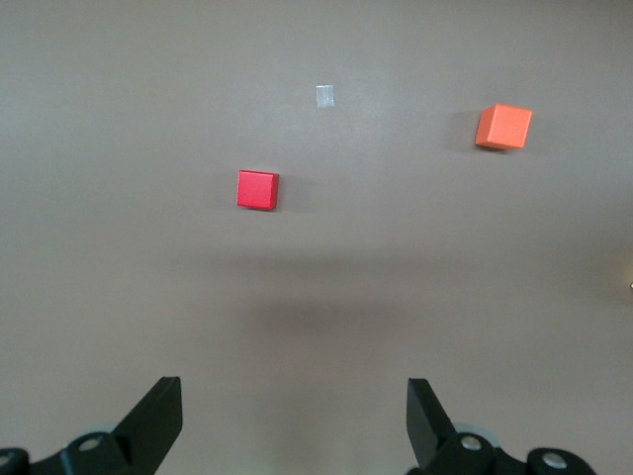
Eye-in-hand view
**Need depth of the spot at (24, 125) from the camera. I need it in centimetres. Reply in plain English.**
Its depth is about 55.5 centimeters.

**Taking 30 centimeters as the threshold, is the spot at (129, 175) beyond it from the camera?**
yes

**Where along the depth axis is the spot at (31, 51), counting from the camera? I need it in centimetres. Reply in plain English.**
Depth: 53.5 centimeters.

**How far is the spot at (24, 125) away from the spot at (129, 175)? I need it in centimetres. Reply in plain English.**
That's roughly 16.5 centimeters.

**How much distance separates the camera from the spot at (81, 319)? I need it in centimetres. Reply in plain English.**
Roughly 61.2 centimeters.

